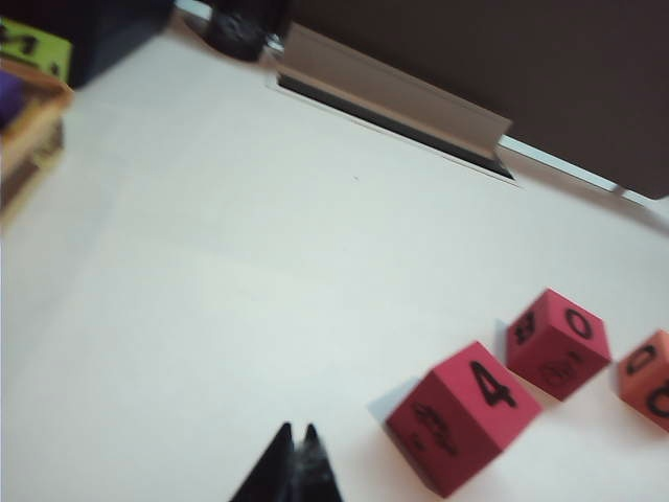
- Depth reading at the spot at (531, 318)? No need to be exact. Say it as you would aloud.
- thirty-six centimetres
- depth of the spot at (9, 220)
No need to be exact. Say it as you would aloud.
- twenty-six centimetres
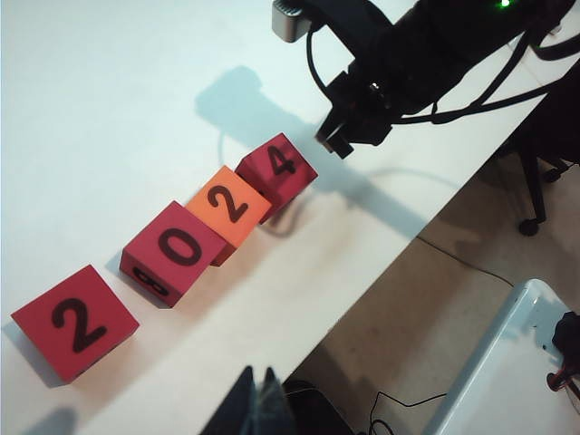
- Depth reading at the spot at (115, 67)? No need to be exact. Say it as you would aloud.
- thirty-eight centimetres
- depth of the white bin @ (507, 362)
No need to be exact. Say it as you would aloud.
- forty-four centimetres
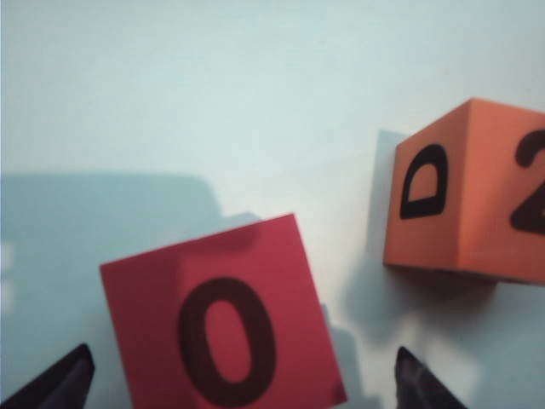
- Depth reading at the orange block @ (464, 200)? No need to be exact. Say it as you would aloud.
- eleven centimetres
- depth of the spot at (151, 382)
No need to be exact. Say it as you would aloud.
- nine centimetres
